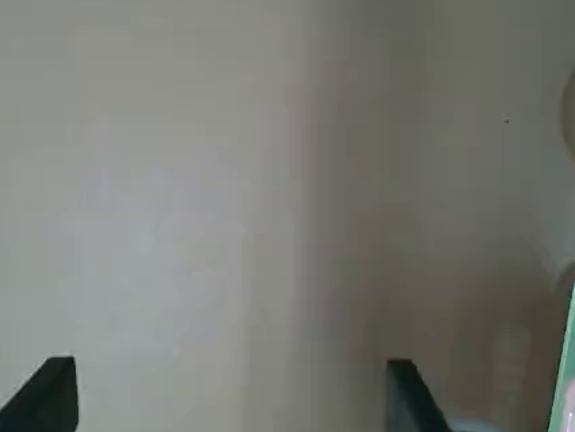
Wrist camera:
Prompt: What's the range from the camera to the surface at (29, 90)? Round it.
Response: The camera is 56 cm from the surface at (29, 90).

Prompt: From the viewpoint of this shot, is the surface at (238, 413) under 50 cm away? Return a boolean.
Response: False

Prompt: I want to know how far the surface at (348, 11) is from the camera. Round it.
Response: Maybe 57 cm.

Prompt: How far from the camera would you say the surface at (218, 81) is? Round it.
Response: Around 57 cm.

Prompt: What distance is the surface at (12, 201) from the camera at? Round it.
Response: It's roughly 58 cm from the lens.

Prompt: Please compute the straight-line distance between the surface at (52, 0) and the surface at (348, 11). Round it.
Response: roughly 32 cm

Prompt: What's the distance from my viewpoint to the surface at (52, 0)? Round it.
Response: Approximately 55 cm.

Prompt: Find the depth of the surface at (122, 27). Round it.
Response: Its depth is about 56 cm.

